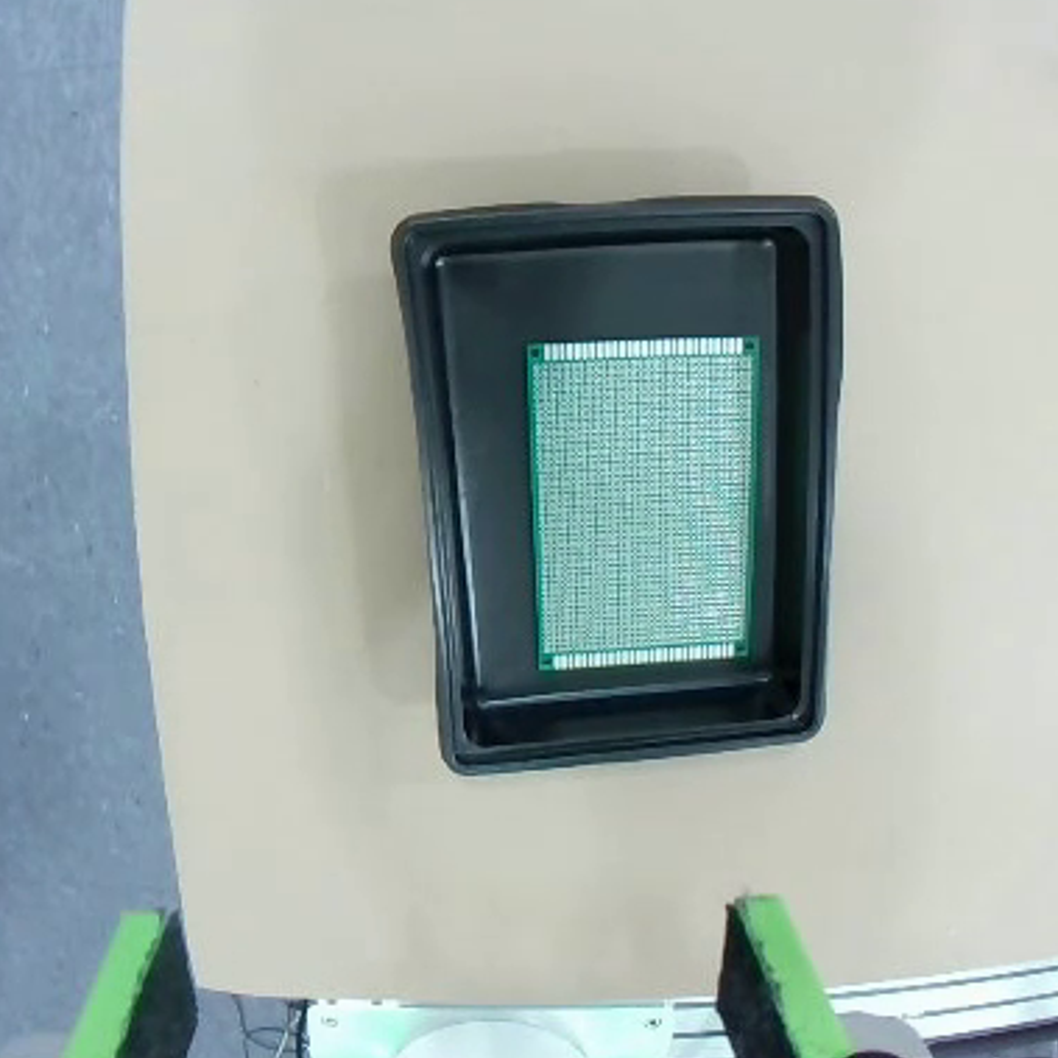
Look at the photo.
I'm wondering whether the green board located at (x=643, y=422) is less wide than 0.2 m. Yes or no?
Yes.

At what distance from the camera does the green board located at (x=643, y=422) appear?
13.3 in.

